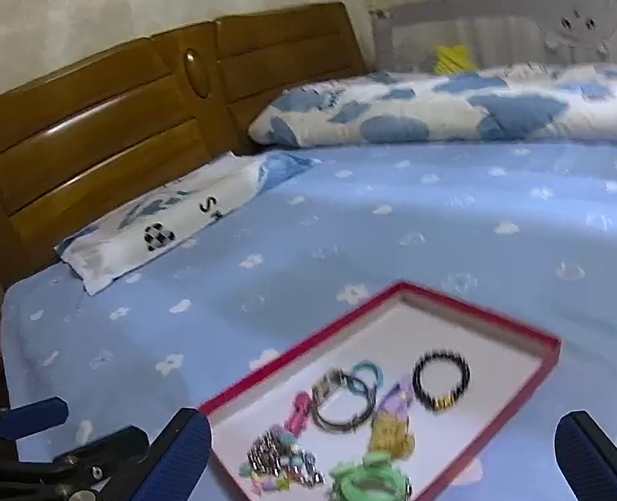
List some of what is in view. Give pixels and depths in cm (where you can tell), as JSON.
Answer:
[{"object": "green scrunchie", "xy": [372, 484], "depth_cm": 26.0}, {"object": "black bead bracelet", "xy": [440, 378]}, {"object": "red-rimmed white tray", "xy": [533, 370]}]

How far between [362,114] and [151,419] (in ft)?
3.575

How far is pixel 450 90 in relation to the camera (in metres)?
1.121

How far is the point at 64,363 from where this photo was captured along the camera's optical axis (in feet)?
1.889

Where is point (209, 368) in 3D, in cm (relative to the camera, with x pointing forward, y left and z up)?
(47.3, 12.2, -13.7)

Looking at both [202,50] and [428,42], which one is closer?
[202,50]

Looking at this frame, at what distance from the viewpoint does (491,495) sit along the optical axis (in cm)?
23.2

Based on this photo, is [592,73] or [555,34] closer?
[592,73]

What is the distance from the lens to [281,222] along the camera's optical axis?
2.811 feet

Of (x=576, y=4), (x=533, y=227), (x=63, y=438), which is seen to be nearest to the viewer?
(x=63, y=438)

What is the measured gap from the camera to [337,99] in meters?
1.387

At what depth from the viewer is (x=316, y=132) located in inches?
52.54

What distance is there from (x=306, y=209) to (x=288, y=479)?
639 mm

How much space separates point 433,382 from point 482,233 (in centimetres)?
30.0

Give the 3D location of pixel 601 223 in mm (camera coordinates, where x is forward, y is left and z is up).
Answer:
(502, -428, 50)

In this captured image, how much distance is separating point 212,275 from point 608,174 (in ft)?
2.543

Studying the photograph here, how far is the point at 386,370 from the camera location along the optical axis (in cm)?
38.8

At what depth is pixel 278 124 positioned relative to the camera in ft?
4.647
